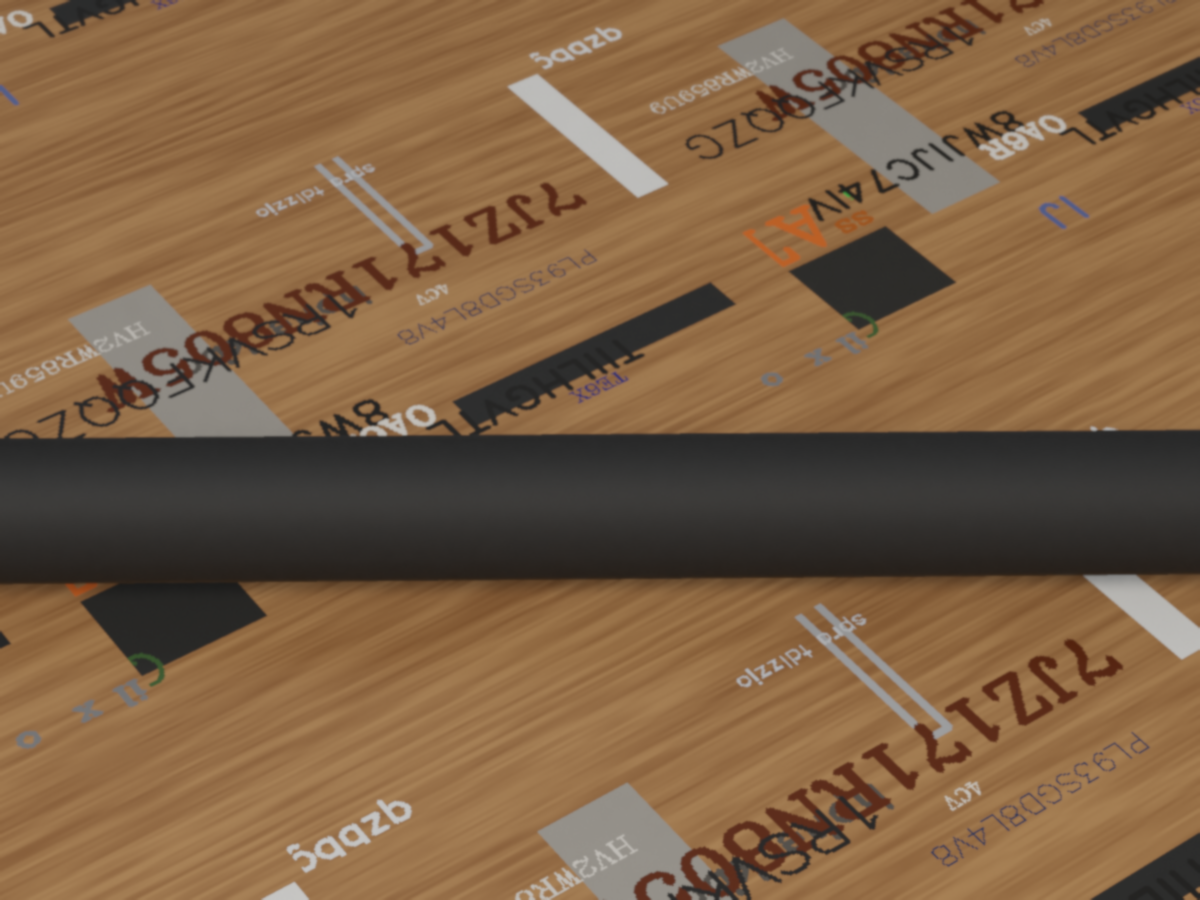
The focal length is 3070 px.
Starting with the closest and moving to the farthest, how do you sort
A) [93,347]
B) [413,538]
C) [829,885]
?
[829,885] < [413,538] < [93,347]

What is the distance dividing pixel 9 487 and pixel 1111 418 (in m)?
0.20

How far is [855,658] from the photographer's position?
51.9 cm

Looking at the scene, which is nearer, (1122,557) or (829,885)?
(829,885)

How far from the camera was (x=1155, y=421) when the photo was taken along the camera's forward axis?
56.3 cm

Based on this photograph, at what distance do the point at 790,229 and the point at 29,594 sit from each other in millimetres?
170

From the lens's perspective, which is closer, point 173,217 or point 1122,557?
point 1122,557

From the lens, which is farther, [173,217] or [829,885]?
[173,217]

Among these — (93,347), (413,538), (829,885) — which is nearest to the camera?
(829,885)

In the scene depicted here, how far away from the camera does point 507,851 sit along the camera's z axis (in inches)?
19.17

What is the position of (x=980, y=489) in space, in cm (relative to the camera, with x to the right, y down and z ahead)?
(6.4, 0.7, 51.5)

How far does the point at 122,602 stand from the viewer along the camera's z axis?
1.728 feet

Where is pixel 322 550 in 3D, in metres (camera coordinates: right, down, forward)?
(-0.047, 0.017, 0.515)

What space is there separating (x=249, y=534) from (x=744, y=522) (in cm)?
8.3

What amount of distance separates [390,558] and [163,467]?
4.1cm

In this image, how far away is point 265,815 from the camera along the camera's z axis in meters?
0.49

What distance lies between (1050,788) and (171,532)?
0.15 metres

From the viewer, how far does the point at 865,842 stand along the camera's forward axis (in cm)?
48.9

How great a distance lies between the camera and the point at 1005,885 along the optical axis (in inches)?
19.01

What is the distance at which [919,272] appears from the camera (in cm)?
59.4

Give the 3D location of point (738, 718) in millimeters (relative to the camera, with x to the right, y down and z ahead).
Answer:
(23, 44, 508)

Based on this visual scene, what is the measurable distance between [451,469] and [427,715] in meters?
0.04

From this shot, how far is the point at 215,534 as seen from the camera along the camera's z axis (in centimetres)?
51.3
